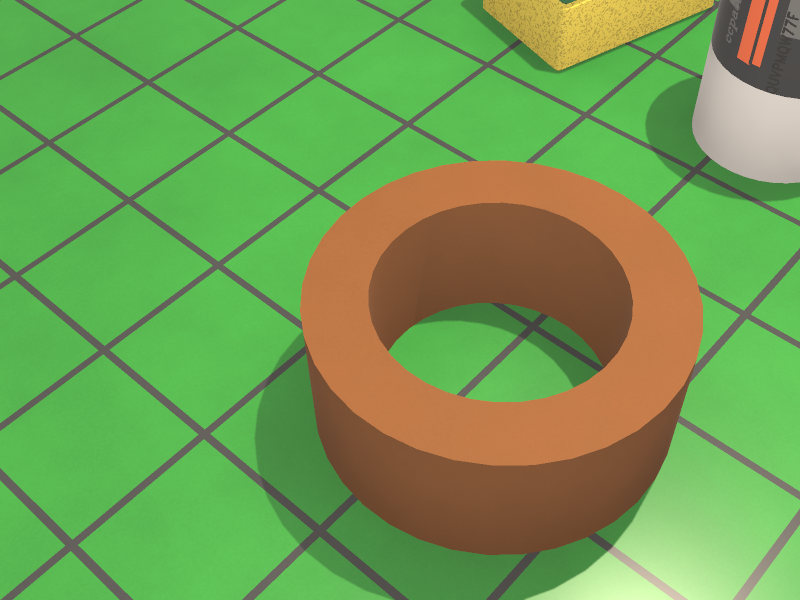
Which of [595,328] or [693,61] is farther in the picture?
[693,61]

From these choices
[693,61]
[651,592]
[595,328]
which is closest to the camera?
[651,592]

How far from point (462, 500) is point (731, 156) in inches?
7.66

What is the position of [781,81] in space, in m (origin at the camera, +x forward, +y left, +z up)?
(0.370, -0.133, 0.076)

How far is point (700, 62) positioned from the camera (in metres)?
0.453

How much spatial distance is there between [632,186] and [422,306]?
0.339ft

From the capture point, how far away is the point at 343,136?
1.399 ft

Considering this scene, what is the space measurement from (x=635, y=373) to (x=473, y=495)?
5.5cm

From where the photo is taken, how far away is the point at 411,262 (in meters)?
0.337

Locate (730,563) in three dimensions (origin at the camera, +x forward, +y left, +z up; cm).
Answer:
(30.2, -9.4, -7.5)

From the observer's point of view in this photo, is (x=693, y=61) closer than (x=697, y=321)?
No

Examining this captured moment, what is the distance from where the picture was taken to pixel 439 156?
0.417 meters

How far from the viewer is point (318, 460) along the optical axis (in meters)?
0.327

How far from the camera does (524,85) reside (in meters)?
0.445

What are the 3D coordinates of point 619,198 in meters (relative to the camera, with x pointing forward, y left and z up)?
(0.331, -0.068, 0.032)

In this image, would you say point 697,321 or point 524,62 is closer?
point 697,321

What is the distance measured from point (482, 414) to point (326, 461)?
0.224ft

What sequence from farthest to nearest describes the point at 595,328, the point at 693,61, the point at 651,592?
the point at 693,61 → the point at 595,328 → the point at 651,592

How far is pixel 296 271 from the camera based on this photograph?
0.379m

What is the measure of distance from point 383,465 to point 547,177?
11.0 cm

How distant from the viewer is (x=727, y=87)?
38.8 centimetres

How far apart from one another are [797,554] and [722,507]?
2.4 centimetres

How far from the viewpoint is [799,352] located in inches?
13.79
